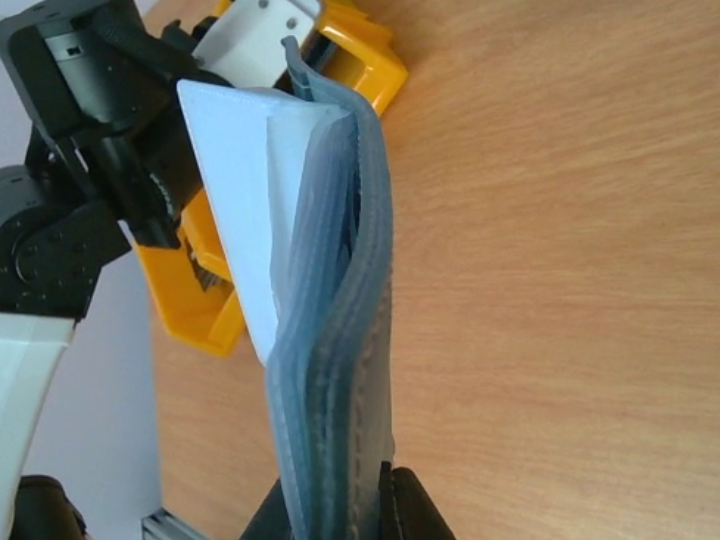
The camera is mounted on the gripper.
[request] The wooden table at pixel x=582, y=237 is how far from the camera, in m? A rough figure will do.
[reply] I'd estimate 0.34 metres.
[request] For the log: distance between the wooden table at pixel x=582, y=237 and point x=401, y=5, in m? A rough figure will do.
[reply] About 0.23 metres.
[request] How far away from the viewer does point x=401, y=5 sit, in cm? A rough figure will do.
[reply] Depth: 44 centimetres.
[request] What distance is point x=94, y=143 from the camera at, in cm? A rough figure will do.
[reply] Approximately 30 centimetres.
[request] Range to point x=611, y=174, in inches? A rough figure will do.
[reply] About 13 inches.
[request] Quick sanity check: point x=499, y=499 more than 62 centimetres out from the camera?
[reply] No
